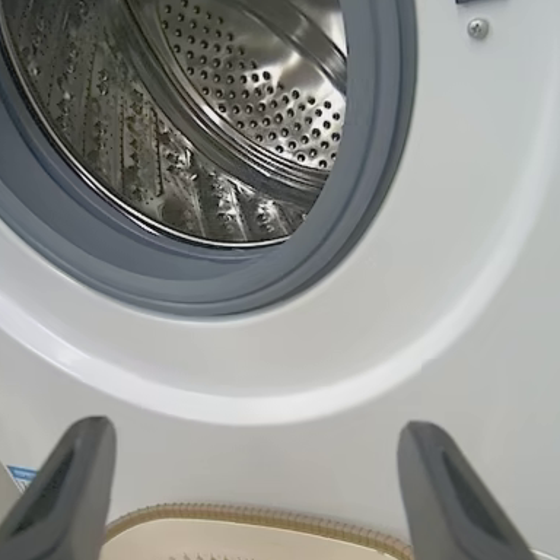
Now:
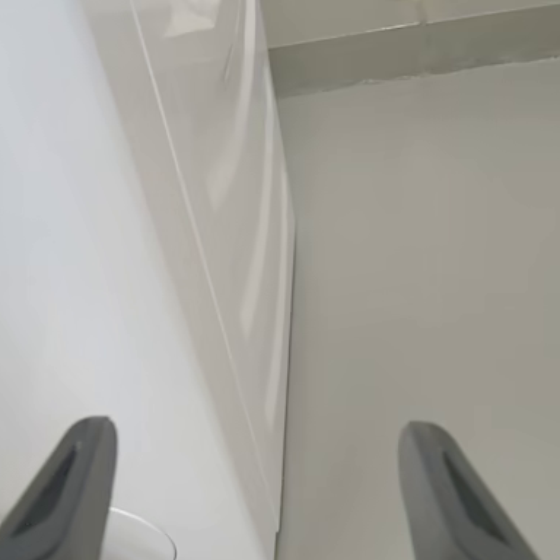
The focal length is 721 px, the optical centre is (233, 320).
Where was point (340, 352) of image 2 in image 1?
out of view
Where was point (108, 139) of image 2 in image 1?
out of view
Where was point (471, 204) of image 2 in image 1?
out of view
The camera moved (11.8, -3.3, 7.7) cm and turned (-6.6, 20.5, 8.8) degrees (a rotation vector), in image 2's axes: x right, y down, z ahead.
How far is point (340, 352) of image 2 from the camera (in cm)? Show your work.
Match in image 1: out of view, so can't triangulate
Estimated depth ≈ 62.8 cm
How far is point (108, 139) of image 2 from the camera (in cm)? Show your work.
Match in image 1: out of view, so can't triangulate
Estimated depth ≈ 24.2 cm
